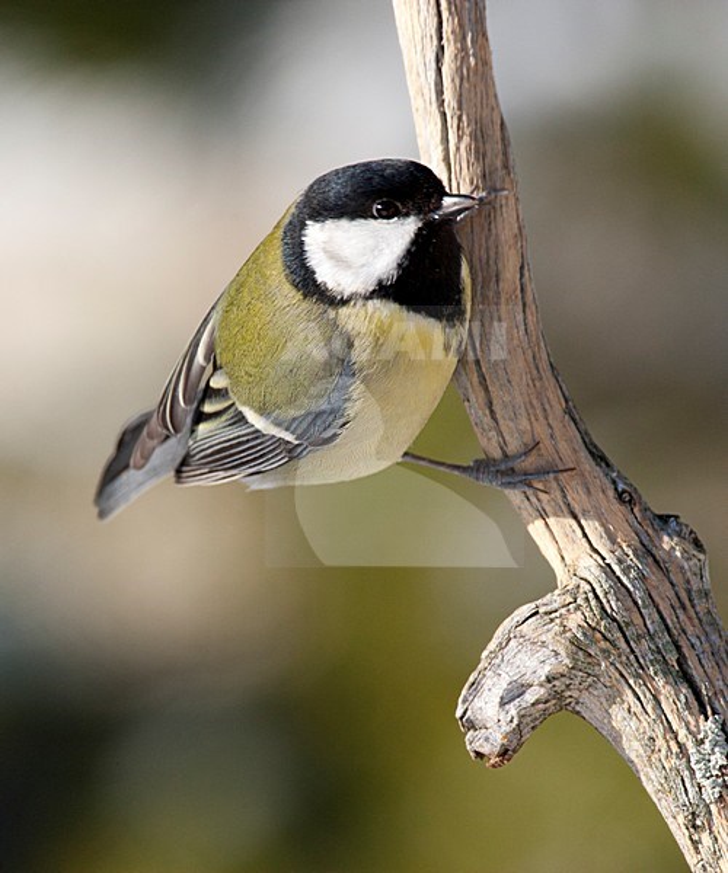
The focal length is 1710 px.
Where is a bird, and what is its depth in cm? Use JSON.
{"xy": [322, 347], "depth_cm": 39.8}
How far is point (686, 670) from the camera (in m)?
0.400
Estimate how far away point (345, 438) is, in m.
0.398
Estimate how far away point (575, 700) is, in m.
0.402
